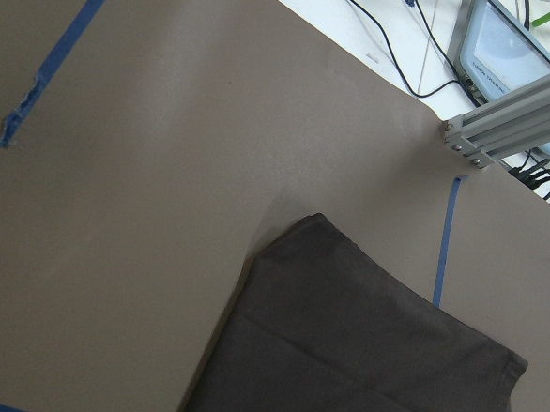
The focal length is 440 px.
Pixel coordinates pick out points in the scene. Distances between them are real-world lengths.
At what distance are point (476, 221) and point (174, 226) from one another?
0.353 metres

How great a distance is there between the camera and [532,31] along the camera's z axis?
0.903 meters

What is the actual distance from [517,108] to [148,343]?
0.395m

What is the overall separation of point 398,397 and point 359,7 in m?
0.537

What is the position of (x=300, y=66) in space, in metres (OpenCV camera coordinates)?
(0.025, -0.137, 0.427)

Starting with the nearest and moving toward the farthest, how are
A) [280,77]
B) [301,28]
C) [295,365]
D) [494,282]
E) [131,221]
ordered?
[131,221], [295,365], [280,77], [301,28], [494,282]

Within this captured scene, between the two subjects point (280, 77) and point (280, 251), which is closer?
point (280, 251)

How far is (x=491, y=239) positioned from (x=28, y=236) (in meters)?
0.469

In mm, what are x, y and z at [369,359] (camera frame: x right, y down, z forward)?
(83, 135, 383)

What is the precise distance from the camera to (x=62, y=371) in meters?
0.271

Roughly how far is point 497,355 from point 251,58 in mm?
397

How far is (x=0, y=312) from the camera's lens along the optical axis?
262mm

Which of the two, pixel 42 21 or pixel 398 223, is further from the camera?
pixel 398 223

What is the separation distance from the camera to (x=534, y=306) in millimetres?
518

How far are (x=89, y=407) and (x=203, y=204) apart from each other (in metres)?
0.158

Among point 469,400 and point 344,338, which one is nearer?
point 344,338

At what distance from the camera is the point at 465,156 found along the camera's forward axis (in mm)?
508

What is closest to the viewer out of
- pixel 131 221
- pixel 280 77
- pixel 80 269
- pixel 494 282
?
pixel 80 269

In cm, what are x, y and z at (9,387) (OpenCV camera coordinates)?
(-15.7, 10.7, 25.5)

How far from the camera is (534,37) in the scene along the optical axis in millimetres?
903

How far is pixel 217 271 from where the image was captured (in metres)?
0.336

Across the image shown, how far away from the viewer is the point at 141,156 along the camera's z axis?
1.075 ft

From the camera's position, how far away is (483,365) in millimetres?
451
